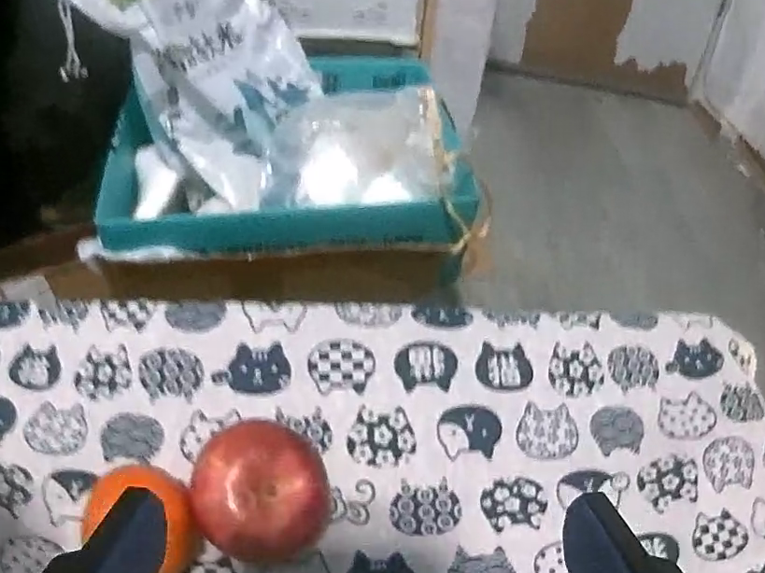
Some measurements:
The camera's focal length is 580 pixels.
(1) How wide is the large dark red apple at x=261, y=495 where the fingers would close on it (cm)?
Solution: I'd say 6.7 centimetres.
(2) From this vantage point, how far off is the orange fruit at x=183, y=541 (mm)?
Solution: Roughly 255 millimetres.
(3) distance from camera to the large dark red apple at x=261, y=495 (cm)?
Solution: Somewhere near 26.0 centimetres.
